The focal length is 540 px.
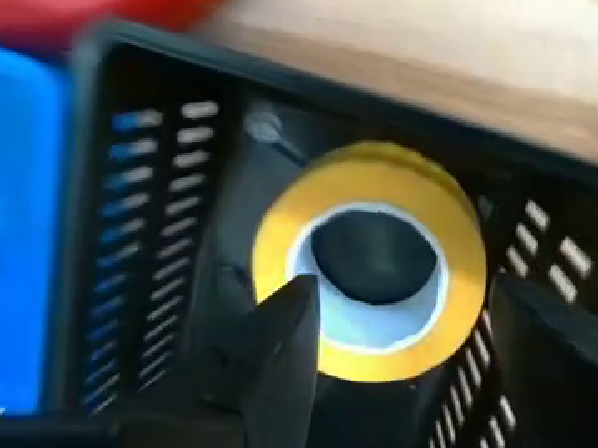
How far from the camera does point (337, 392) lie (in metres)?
0.176

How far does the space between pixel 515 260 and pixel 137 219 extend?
9.2cm

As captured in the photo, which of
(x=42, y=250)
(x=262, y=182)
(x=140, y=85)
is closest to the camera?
(x=140, y=85)

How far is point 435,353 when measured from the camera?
12.6 cm

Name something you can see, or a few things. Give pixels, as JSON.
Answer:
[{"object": "yellow tape roll", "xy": [368, 262]}]

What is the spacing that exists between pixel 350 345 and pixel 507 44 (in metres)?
0.086

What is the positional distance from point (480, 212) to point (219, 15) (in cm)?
8.8

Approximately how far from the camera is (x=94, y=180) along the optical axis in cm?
10.9

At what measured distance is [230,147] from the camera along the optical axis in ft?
0.509

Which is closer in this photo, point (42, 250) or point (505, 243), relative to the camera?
point (505, 243)

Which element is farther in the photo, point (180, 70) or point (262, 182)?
point (262, 182)

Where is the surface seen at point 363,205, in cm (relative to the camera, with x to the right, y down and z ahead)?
(1.5, -0.4, 12.1)

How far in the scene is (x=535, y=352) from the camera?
8.1 centimetres

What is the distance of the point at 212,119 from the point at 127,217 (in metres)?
0.036

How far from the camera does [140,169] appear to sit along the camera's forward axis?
0.402ft

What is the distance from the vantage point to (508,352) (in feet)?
0.300

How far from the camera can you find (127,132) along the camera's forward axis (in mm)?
114

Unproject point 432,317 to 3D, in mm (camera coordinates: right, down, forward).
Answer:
(32, 22, 126)
